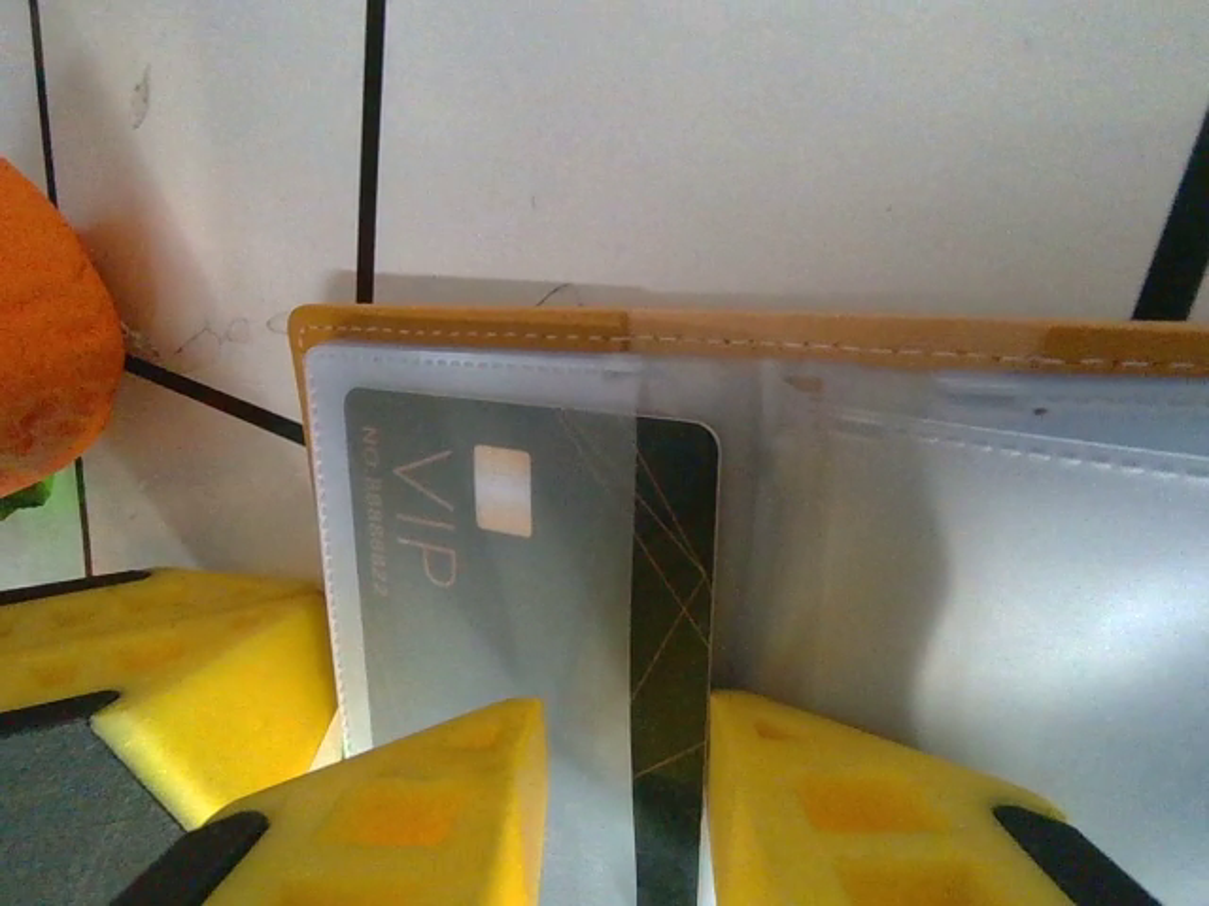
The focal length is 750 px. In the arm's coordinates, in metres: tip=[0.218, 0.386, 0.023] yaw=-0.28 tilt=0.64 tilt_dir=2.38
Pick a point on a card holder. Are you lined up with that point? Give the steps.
Card holder: pixel (756, 331)
Where the gripper would land if lowered straight down: (625, 731)
Error right in the image: about 0.015 m
Error up in the image: about 0.049 m
Image right, in the arm's axes = (cos(yaw), sin(yaw)) = (cos(-0.28), sin(-0.28)) = (0.961, -0.276)
Image up, in the arm's axes = (-sin(yaw), cos(yaw)) = (0.276, 0.961)
Move = error right * image right + error up * image up = 0.015 * (0.961, -0.276) + 0.049 * (0.276, 0.961) = (0.028, 0.043) m
Target = tip + move = (0.218, 0.386) + (0.028, 0.043) = (0.246, 0.429) m
Length of the move = sqrt(0.028^2 + 0.043^2) = 0.051 m
Lined up (within 0.02 m)? 0.051 >= 0.02, so no
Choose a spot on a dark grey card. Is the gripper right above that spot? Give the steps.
Dark grey card: pixel (512, 548)
Where the gripper would land if lowered straight down: (625, 731)
Error right in the image: about -0.016 m
Error up in the image: about 0.023 m
Image right, in the arm's axes = (cos(yaw), sin(yaw)) = (cos(-0.28), sin(-0.28)) = (0.961, -0.276)
Image up, in the arm's axes = (-sin(yaw), cos(yaw)) = (0.276, 0.961)
Move = error right * image right + error up * image up = -0.016 * (0.961, -0.276) + 0.023 * (0.276, 0.961) = (-0.009, 0.027) m
Target = tip + move = (0.218, 0.386) + (-0.009, 0.027) = (0.209, 0.413) m
Length of the move = sqrt((-0.009)^2 + 0.027^2) = 0.028 m
Lined up (within 0.02 m)? 0.028 >= 0.02, so no
